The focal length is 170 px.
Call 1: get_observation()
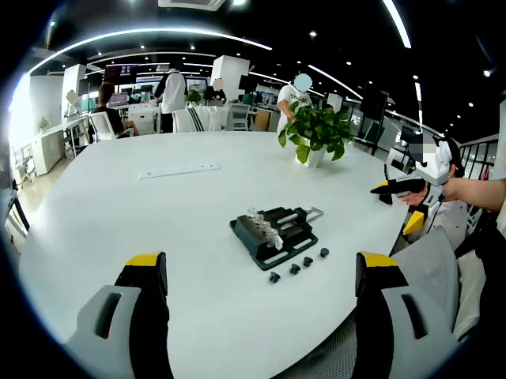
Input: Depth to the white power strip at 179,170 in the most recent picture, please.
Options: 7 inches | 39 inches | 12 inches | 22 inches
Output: 22 inches
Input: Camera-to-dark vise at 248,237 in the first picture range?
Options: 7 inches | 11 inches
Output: 11 inches
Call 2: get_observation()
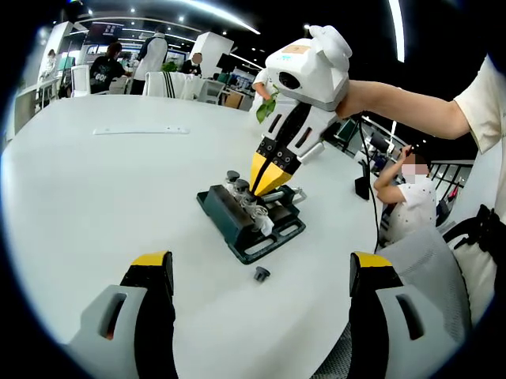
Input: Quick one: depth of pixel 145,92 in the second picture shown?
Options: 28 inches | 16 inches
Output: 28 inches
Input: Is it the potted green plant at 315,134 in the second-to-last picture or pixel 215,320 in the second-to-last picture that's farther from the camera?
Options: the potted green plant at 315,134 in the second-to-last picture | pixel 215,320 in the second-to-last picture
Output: the potted green plant at 315,134 in the second-to-last picture
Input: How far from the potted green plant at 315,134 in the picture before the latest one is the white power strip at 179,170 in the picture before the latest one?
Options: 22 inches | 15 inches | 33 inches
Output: 22 inches
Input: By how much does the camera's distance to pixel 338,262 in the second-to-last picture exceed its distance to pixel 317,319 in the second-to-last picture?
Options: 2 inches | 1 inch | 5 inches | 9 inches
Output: 5 inches
